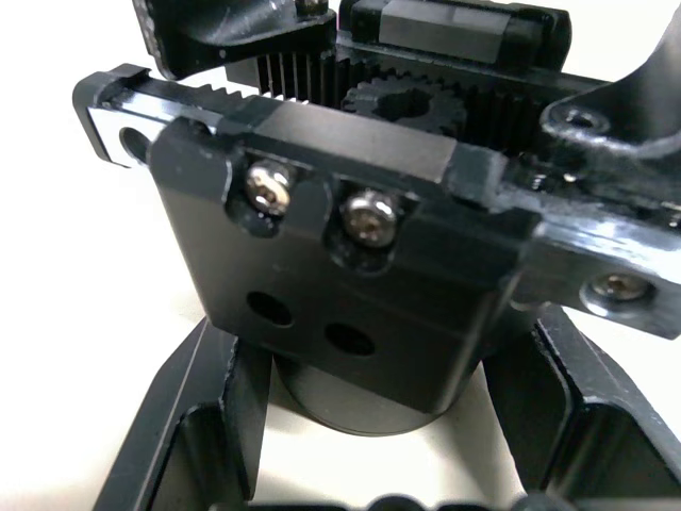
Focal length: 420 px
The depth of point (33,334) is 0.099 m.
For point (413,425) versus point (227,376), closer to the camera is point (227,376).
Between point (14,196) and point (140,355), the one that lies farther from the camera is point (14,196).
